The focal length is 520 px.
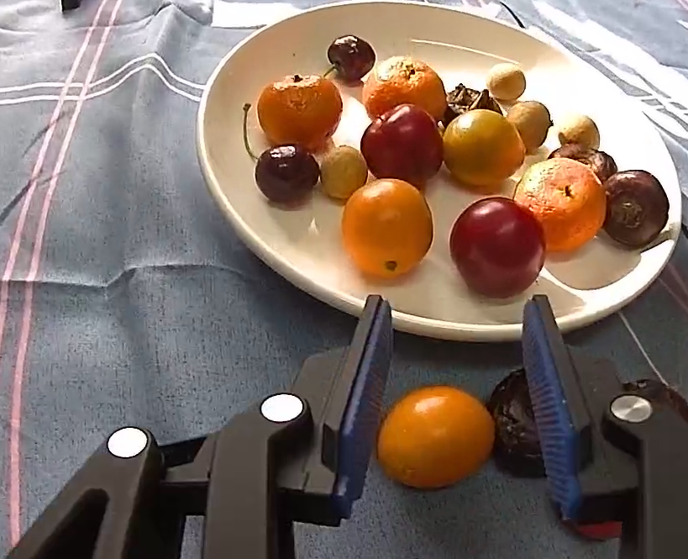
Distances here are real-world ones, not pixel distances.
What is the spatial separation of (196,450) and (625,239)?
0.22 metres

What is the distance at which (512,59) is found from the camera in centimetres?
32.0

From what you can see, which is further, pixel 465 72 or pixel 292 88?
pixel 465 72

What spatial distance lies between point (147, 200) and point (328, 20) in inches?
6.73

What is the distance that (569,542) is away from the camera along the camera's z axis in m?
0.16

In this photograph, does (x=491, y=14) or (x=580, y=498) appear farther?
(x=491, y=14)

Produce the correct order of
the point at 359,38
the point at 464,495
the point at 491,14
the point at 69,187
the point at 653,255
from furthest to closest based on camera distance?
1. the point at 491,14
2. the point at 359,38
3. the point at 69,187
4. the point at 653,255
5. the point at 464,495

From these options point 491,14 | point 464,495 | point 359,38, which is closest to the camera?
point 464,495

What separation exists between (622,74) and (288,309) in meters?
0.35

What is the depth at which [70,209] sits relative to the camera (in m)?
0.23

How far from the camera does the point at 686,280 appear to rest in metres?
0.24

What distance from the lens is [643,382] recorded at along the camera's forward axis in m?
0.18

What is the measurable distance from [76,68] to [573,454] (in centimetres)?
35.2

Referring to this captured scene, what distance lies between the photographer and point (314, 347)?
7.88 inches

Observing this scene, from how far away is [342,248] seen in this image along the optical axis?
0.23 m

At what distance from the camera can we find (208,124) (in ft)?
0.75

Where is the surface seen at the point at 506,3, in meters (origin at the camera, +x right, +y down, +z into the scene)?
(0.147, -0.260, 0.421)

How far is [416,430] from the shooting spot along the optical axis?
0.526 ft

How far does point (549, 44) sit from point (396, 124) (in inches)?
6.59

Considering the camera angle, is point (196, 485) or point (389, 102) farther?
point (389, 102)

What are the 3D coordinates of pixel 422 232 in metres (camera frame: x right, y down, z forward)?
(0.031, -0.019, 0.203)

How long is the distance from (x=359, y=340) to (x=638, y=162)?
0.23 meters

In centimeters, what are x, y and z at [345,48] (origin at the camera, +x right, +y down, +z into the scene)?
(-0.3, -13.6, 28.6)
